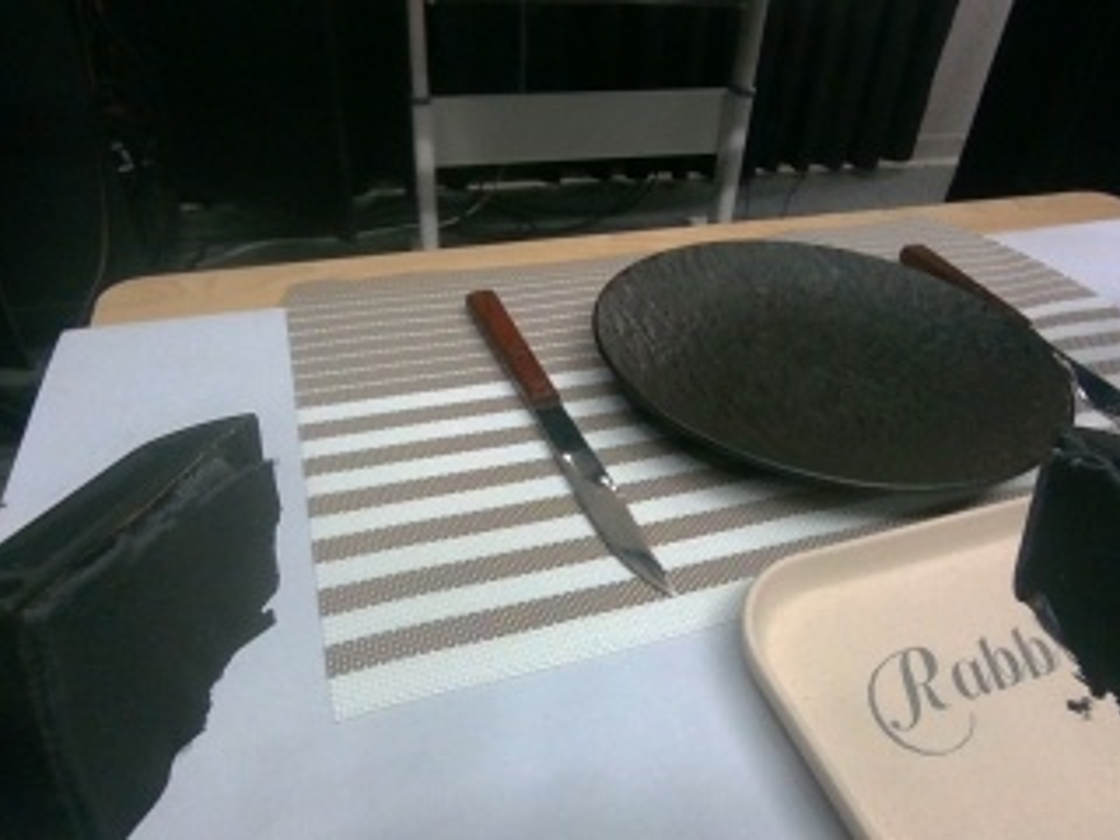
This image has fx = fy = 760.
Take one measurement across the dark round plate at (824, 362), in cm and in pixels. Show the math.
Actual size ≈ 20.0 cm
Edges: (597, 319), (1070, 413)
Size in the image = √((1070 - 597)² + (413 - 319)²) = 482 px
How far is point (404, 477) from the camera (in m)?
0.288
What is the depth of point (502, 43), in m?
1.845
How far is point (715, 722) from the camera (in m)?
0.212
